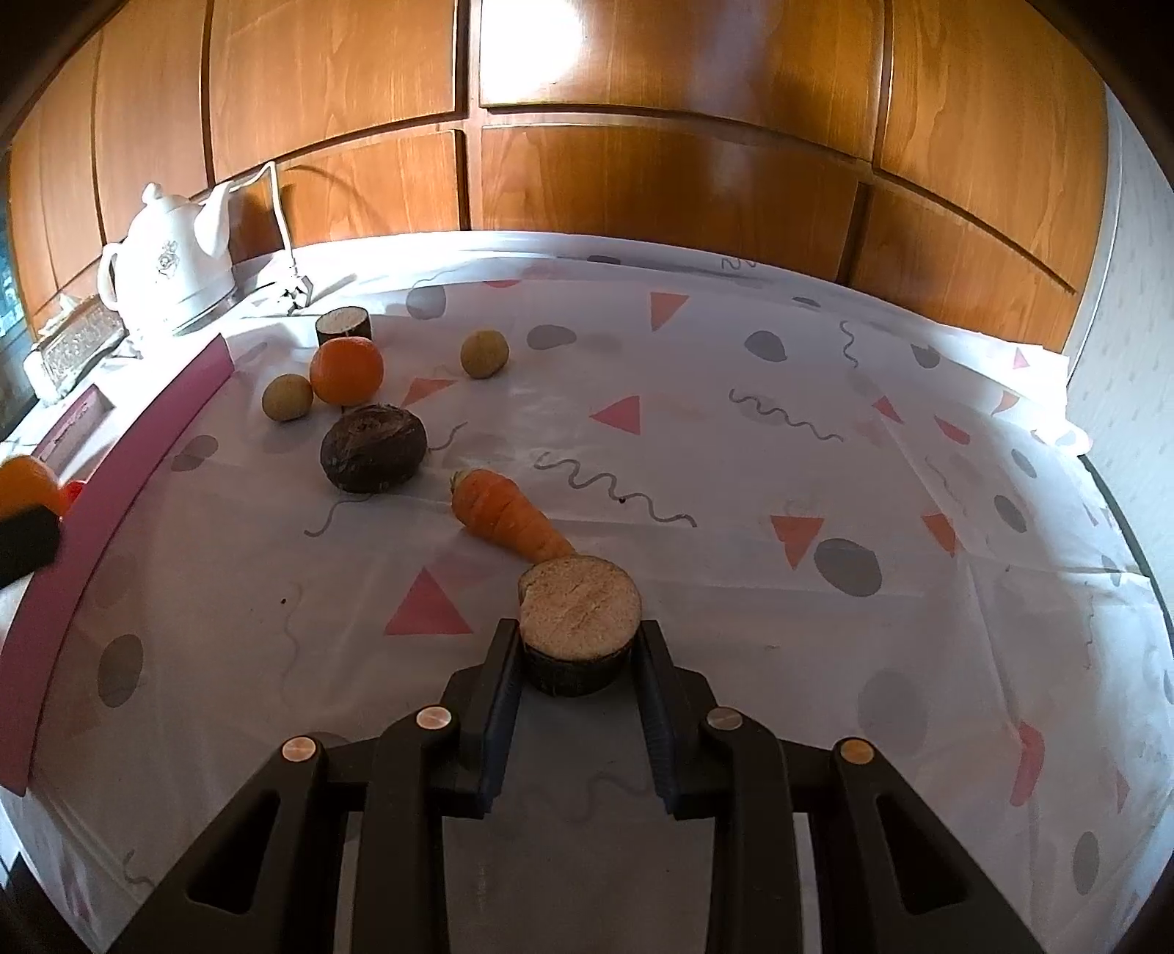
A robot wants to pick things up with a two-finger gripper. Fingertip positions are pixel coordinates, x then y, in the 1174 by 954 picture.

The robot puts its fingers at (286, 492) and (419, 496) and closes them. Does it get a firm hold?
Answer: No

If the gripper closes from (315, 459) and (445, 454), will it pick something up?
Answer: Yes

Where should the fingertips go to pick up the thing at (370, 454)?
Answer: [[301, 485], [451, 433]]

